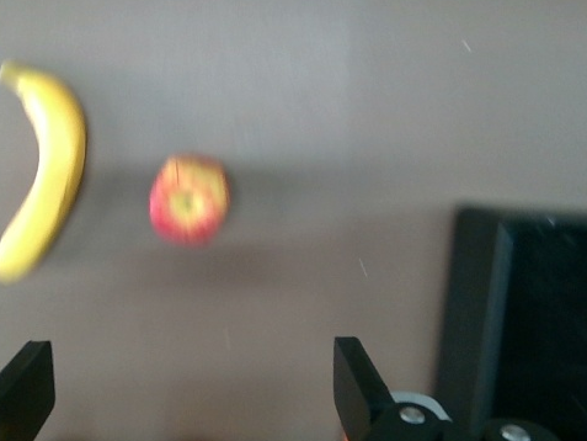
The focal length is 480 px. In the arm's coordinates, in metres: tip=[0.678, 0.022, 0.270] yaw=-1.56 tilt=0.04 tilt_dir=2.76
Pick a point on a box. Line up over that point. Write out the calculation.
Box: pixel (537, 336)
Going straight down, the gripper lands at: (218, 210)
Error right in the picture: about 0.252 m
Error up in the picture: about -0.099 m
Picture right, in the arm's axes = (cos(yaw), sin(yaw)) = (cos(-1.56), sin(-1.56)) = (0.011, -1.000)
Picture up, in the arm's axes = (-sin(yaw), cos(yaw)) = (1.000, 0.011)
Move = error right * picture right + error up * picture up = 0.252 * (0.011, -1.000) + (-0.099) * (1.000, 0.011) = (-0.096, -0.253) m
Target = tip + move = (0.678, 0.022) + (-0.096, -0.253) = (0.582, -0.231) m
Length of the move = sqrt((-0.096)^2 + (-0.253)^2) = 0.271 m
Lined up before the move (within 0.02 m)? 0.271 >= 0.02, so no
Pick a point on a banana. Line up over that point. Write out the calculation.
Banana: pixel (44, 170)
Going straight down, the gripper lands at: (218, 210)
Error right in the picture: about -0.151 m
Error up in the picture: about 0.033 m
Picture right, in the arm's axes = (cos(yaw), sin(yaw)) = (cos(-1.56), sin(-1.56)) = (0.011, -1.000)
Picture up, in the arm's axes = (-sin(yaw), cos(yaw)) = (1.000, 0.011)
Move = error right * picture right + error up * picture up = -0.151 * (0.011, -1.000) + 0.033 * (1.000, 0.011) = (0.031, 0.151) m
Target = tip + move = (0.678, 0.022) + (0.031, 0.151) = (0.709, 0.173) m
Length of the move = sqrt(0.031^2 + 0.151^2) = 0.154 m
Lined up before the move (within 0.02 m)? 0.154 >= 0.02, so no
